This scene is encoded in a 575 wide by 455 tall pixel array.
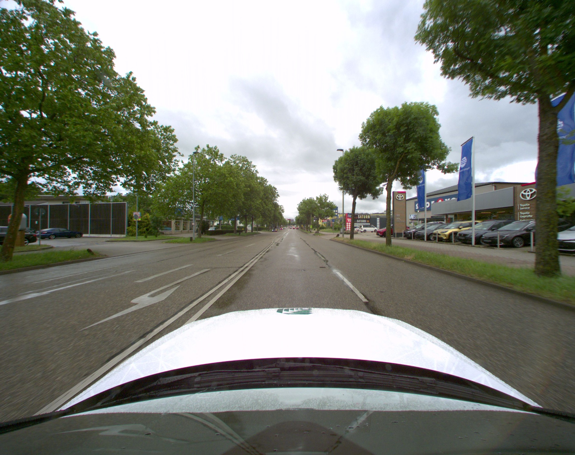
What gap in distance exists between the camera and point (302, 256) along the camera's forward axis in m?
11.1

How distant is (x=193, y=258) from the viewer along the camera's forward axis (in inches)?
454

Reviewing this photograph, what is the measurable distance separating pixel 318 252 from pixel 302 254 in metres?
1.43

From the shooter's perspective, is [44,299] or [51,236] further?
[51,236]

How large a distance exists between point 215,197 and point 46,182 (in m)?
18.3

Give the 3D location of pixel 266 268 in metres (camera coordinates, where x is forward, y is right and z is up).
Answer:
(8.19, -0.97, -1.57)

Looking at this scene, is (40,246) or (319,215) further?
(319,215)

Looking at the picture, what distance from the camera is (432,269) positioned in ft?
23.9

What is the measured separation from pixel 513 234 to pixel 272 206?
46.2 metres

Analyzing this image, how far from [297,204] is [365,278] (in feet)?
229

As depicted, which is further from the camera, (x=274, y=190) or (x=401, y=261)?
(x=274, y=190)

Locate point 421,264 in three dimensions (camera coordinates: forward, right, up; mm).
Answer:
(8114, 4894, -1405)

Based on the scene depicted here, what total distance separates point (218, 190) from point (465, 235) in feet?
79.9

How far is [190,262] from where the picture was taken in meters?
10.2

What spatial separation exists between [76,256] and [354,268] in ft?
46.8

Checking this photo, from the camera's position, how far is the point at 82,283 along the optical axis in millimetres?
6432

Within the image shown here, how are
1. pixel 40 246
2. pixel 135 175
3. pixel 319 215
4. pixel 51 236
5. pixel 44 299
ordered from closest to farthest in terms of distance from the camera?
pixel 44 299, pixel 135 175, pixel 40 246, pixel 51 236, pixel 319 215

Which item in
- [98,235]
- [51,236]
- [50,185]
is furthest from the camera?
[98,235]

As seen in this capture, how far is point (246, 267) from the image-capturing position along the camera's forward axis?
27.2ft

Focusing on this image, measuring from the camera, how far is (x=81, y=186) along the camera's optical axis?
48.5 feet

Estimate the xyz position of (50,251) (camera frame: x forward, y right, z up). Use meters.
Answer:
(12.78, -14.33, -1.46)

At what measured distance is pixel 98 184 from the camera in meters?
14.5

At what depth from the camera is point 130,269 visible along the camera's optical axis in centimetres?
866
